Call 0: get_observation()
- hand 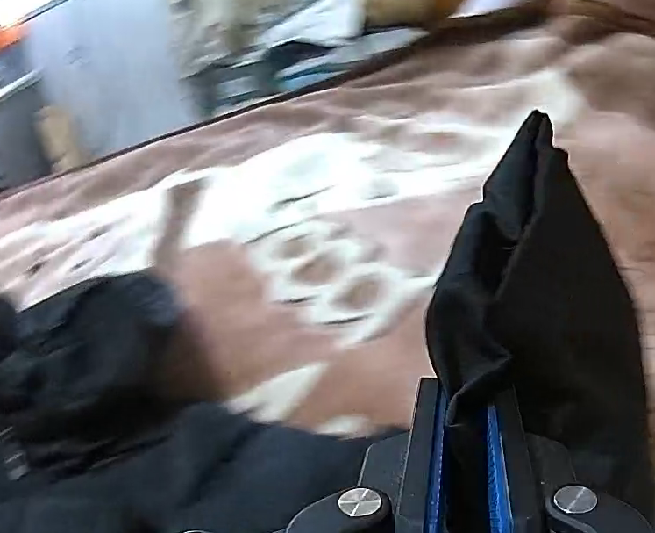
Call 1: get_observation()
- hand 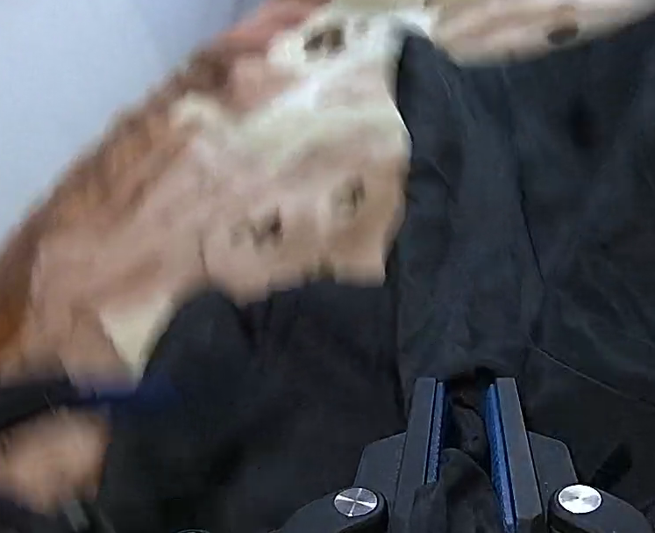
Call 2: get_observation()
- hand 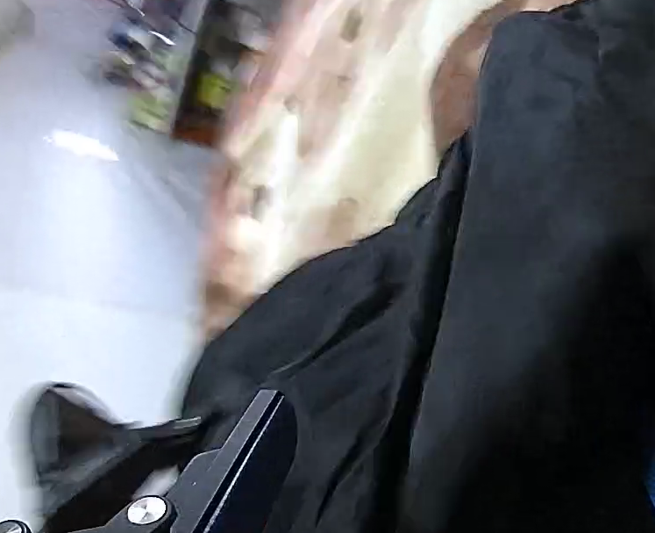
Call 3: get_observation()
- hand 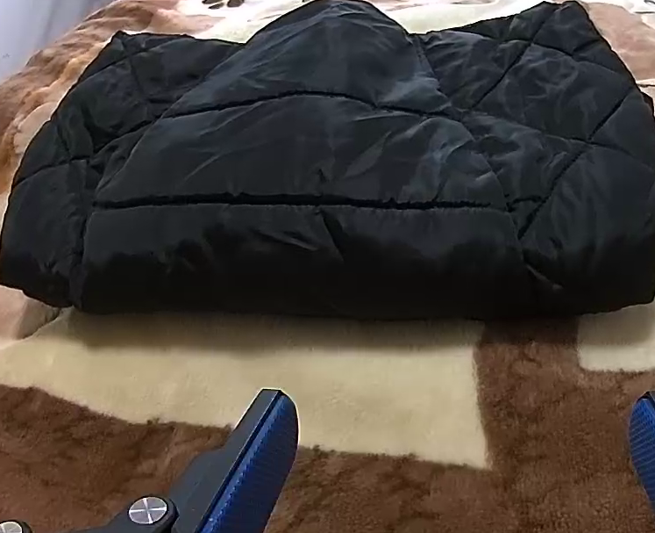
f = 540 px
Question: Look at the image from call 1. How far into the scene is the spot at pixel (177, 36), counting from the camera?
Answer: 150.8 centimetres.

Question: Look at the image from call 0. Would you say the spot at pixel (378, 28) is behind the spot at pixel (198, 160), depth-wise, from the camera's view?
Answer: Yes.

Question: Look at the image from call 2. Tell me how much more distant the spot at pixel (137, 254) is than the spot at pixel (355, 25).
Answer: 115.5 centimetres.

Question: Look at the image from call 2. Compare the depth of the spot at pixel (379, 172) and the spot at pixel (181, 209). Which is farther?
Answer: The spot at pixel (181, 209).

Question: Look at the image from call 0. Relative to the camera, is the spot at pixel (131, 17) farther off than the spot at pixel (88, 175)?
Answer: Yes.

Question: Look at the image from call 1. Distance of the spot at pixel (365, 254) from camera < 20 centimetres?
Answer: No.

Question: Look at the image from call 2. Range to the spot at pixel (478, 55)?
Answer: 32.4 centimetres.

